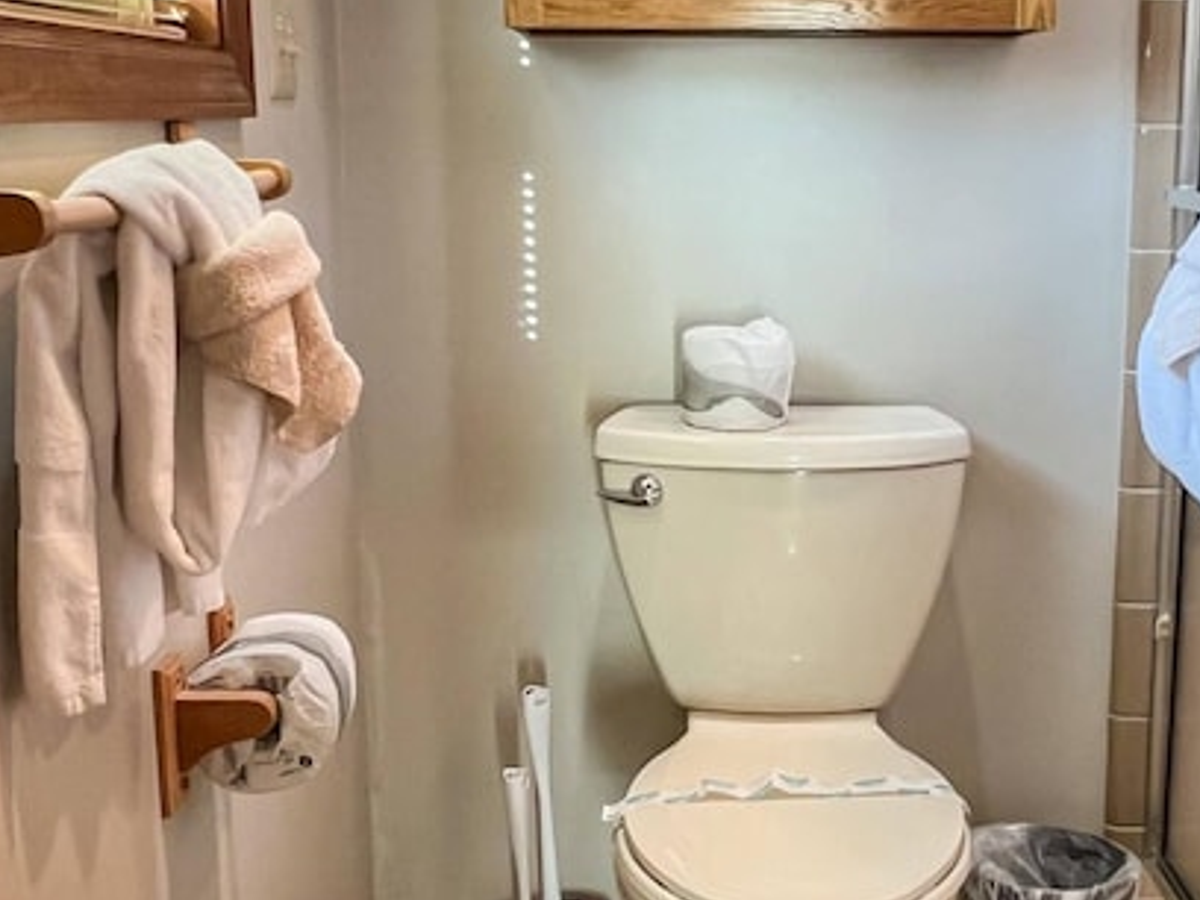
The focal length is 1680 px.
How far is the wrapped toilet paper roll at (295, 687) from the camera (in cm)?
143.2
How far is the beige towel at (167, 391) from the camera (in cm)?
107.3
